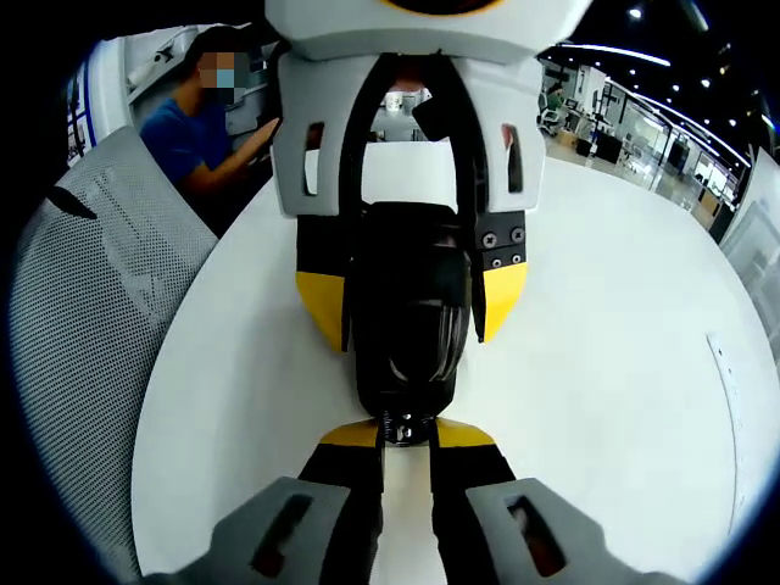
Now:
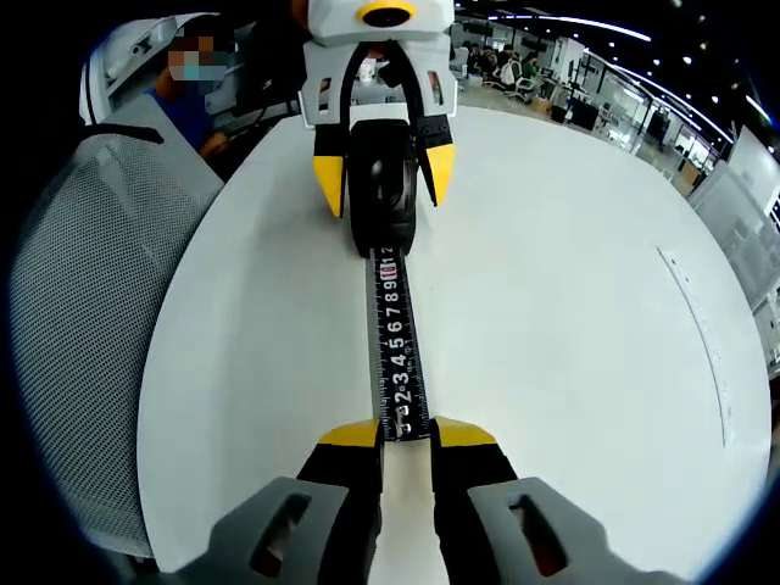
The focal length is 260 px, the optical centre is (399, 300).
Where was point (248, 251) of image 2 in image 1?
[230, 364]
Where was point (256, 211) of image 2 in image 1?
[245, 298]
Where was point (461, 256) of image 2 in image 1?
[507, 412]
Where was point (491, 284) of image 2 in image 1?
[539, 452]
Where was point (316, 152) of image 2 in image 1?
[301, 269]
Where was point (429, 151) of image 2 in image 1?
[488, 275]
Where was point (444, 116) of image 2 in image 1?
[521, 213]
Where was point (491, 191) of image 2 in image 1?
[548, 290]
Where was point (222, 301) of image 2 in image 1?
[203, 430]
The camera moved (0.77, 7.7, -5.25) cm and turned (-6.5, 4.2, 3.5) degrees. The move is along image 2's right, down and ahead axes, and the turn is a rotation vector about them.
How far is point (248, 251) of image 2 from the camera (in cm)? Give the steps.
In image 1: (230, 364)
Lens distortion: too large to triangulate
Depth by eye ≈ 19.4 cm
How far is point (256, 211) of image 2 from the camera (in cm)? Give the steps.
In image 1: (245, 298)
Lens distortion: too large to triangulate
Depth by eye ≈ 22.6 cm
